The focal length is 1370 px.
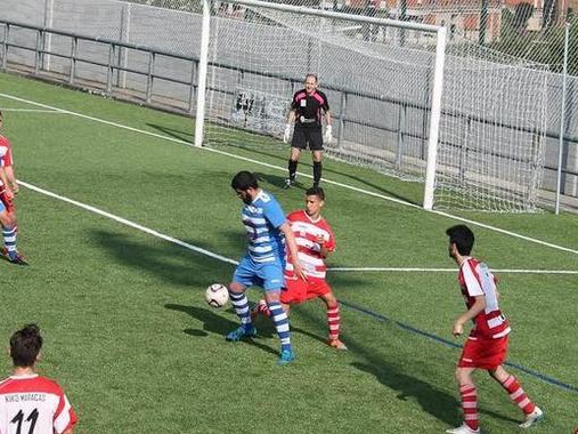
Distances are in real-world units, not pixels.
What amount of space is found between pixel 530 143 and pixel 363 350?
12.8 m

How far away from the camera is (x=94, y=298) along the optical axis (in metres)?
15.3

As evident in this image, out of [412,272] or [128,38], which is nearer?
[412,272]

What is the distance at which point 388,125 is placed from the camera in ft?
95.5

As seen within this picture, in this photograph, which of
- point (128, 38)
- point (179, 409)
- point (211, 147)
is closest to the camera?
point (179, 409)

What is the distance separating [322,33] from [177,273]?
41.2 ft

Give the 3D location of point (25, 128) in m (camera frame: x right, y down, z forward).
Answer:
(-5.39, -1.81, 27.88)

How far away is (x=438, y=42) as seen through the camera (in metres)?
22.7

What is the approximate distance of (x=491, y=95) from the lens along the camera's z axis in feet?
87.1

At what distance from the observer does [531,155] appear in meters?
25.9

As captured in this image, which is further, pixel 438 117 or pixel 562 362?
pixel 438 117

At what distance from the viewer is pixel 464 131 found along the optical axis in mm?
26632

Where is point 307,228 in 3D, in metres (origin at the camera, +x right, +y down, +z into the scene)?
(0.18, 0.12, 13.63)

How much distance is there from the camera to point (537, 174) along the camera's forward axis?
1018 inches

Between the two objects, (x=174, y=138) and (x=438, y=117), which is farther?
(x=174, y=138)

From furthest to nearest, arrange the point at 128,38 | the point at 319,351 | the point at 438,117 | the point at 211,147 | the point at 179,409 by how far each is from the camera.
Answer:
the point at 128,38 > the point at 211,147 > the point at 438,117 > the point at 319,351 > the point at 179,409

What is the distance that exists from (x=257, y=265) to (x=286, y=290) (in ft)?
2.04

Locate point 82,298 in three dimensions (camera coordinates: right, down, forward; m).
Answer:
(-2.30, 0.91, 15.20)

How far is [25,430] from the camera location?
7994 millimetres

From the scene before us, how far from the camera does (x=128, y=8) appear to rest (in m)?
38.3

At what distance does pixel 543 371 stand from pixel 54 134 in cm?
1565

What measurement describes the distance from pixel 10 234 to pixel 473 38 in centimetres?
1789

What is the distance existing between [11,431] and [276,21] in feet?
69.4
